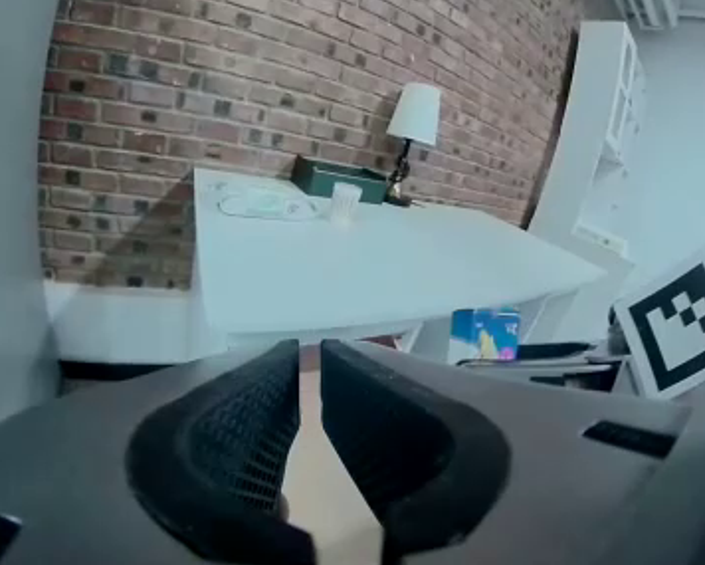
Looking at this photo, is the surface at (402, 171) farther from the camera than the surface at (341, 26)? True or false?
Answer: True
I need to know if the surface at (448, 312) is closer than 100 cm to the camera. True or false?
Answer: True
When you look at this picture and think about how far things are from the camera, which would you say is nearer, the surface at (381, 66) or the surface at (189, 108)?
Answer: The surface at (189, 108)
